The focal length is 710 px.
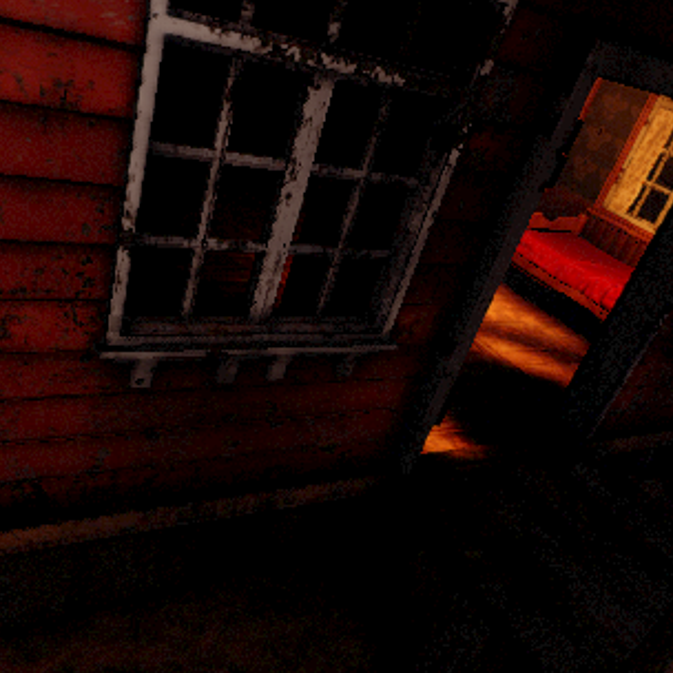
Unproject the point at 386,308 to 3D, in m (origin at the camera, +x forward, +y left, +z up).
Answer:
(3.46, -0.22, 0.10)

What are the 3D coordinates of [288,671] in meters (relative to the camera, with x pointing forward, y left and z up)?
(3.71, 0.27, -1.89)

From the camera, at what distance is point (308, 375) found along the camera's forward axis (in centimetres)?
343

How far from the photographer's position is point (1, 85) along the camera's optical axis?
213 centimetres

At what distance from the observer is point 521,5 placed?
304 cm

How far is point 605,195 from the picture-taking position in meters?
8.50

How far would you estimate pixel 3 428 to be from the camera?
8.74 ft

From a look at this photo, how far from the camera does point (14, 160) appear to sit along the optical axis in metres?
2.25

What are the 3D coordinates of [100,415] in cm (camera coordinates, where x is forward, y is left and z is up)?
(289, 100, -35)

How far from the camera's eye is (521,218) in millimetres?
3485

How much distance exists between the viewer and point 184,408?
3118mm

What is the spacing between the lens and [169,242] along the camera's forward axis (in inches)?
108

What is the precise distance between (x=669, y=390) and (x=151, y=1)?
479cm
